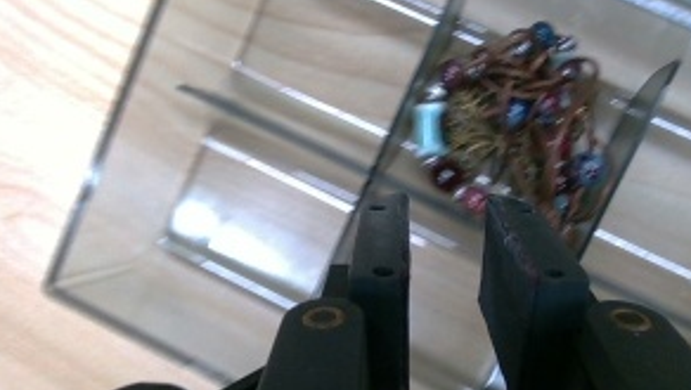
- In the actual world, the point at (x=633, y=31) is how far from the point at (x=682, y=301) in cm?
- Approximately 8.3 cm
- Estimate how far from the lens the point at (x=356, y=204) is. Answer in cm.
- Approximately 16.6 cm
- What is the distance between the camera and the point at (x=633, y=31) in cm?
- Approximately 14.6 cm
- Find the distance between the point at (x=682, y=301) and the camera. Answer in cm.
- Approximately 14.5 cm
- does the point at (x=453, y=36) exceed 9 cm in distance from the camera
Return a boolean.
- True
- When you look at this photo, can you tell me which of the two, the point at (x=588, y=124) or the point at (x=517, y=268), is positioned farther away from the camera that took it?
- The point at (x=588, y=124)
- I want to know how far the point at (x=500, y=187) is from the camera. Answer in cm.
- Approximately 14.9 cm
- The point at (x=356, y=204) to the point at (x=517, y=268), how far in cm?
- Approximately 9.1 cm
